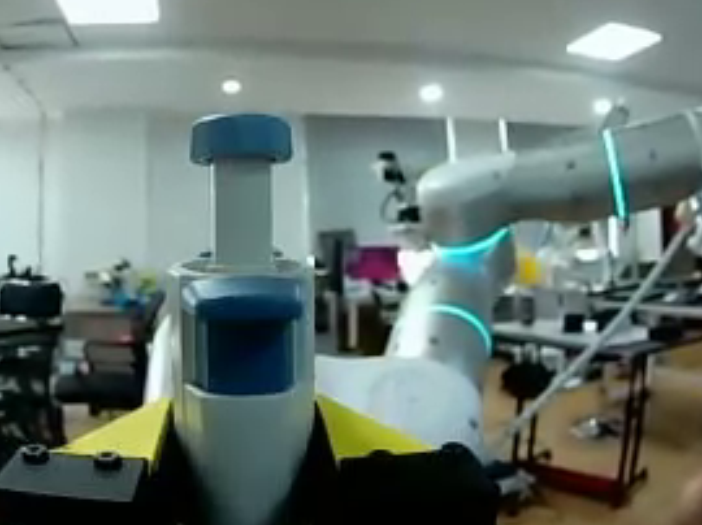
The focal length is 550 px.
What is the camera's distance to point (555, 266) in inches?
174.79

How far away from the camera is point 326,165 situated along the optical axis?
566.1 cm

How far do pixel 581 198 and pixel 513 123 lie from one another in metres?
6.15

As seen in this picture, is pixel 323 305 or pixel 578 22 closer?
pixel 578 22

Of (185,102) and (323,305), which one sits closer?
(185,102)

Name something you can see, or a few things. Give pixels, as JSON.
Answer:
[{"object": "pipette", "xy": [240, 300]}]

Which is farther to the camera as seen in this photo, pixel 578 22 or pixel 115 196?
pixel 115 196

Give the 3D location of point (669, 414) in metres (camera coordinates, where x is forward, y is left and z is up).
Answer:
(3.102, -2.122, -1.031)

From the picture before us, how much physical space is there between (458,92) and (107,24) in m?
3.15

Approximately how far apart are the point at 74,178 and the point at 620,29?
490.8 centimetres

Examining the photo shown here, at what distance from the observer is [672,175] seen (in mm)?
536

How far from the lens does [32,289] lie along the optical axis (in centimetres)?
226.8

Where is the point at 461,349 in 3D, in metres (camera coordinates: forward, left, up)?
(0.492, -0.101, -0.079)

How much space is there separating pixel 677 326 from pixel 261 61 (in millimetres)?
3221

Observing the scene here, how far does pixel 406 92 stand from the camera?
4890 millimetres

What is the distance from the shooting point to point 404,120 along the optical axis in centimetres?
596.0

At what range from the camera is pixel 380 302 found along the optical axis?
5.15 metres

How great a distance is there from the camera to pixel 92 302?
375.3cm
